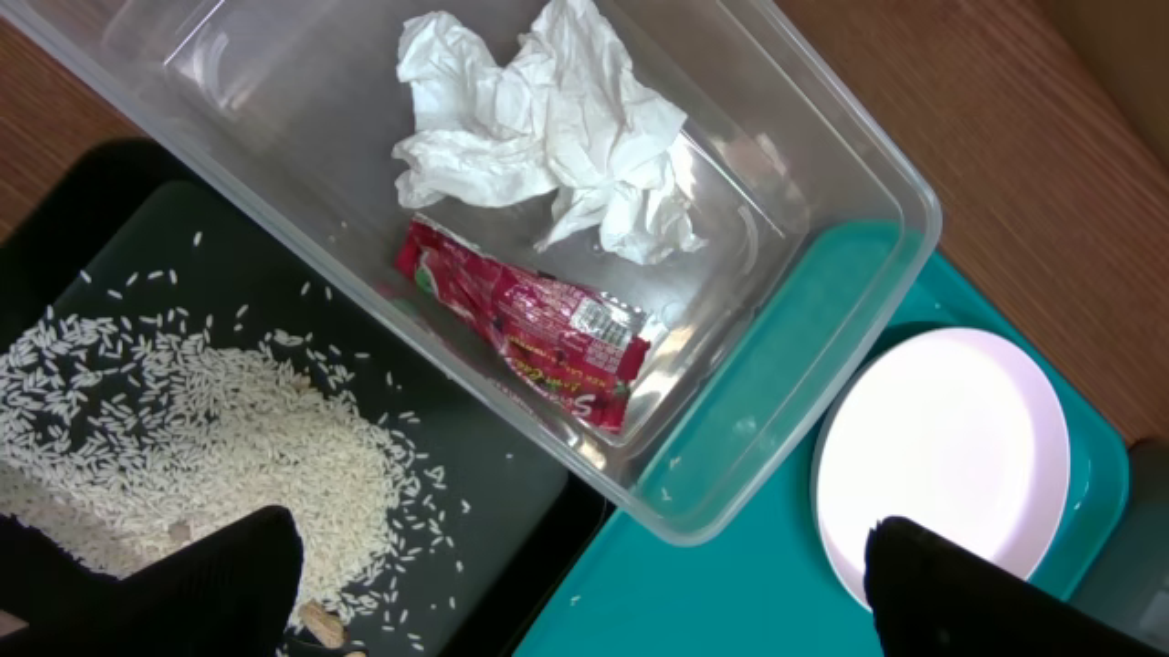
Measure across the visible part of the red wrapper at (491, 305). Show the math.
Real size: about 13.1 cm
Edge pixels: (397, 259), (634, 377)
Size in the image = sqrt((634 - 397)^2 + (377 - 259)^2) = 265 px
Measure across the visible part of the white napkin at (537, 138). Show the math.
Real size: about 13.3 cm
Edge pixels: (393, 153), (682, 123)
Size in the image = sqrt((682 - 393)^2 + (153 - 123)^2) = 291 px
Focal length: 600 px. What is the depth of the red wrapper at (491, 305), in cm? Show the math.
Distance from the camera = focal length * real size / size in the image = 600 * 13.1 / 265 = 29.7 cm
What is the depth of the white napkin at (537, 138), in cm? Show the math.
Distance from the camera = focal length * real size / size in the image = 600 * 13.3 / 291 = 27.4 cm
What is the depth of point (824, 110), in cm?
24.9
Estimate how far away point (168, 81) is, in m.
0.265
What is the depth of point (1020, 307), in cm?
39.4
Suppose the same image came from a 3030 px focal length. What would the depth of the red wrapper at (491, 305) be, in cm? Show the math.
Distance from the camera = focal length * real size / size in the image = 3030 * 13.1 / 265 = 149.8 cm
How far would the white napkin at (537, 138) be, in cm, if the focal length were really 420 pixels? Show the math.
Distance from the camera = focal length * real size / size in the image = 420 * 13.3 / 291 = 19.2 cm
